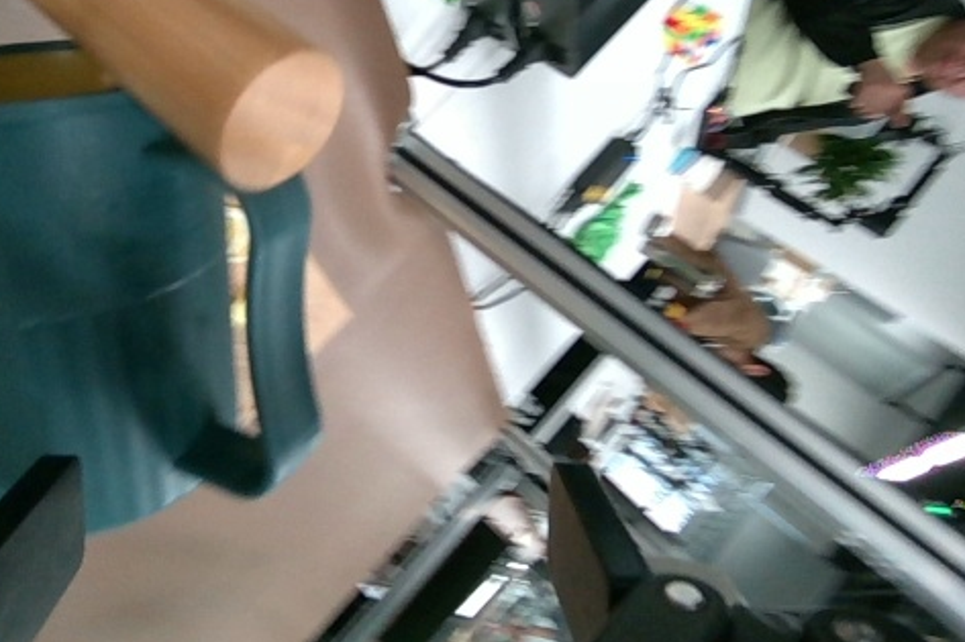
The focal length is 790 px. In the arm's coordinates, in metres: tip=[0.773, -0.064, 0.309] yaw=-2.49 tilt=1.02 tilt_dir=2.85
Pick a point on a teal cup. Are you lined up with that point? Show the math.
Teal cup: at (41, 229)
Spot straight below the gripper: (224, 406)
Error right in the image ~ -0.014 m
Error up in the image ~ 0.056 m
Image right, in the arm's axes = (cos(yaw), sin(yaw)) = (cos(-2.49), sin(-2.49)) = (-0.795, -0.606)
Image up, in the arm's axes = (-sin(yaw), cos(yaw)) = (0.606, -0.795)
Move = error right * image right + error up * image up = -0.014 * (-0.795, -0.606) + 0.056 * (0.606, -0.795) = (0.045, -0.036) m
Target = tip + move = (0.773, -0.064) + (0.045, -0.036) = (0.818, -0.100) m
Length of the move = sqrt(0.045**2 + (-0.036)**2) = 0.058 m
Lined up (within 0.02 m)? 0.058 >= 0.02, so no
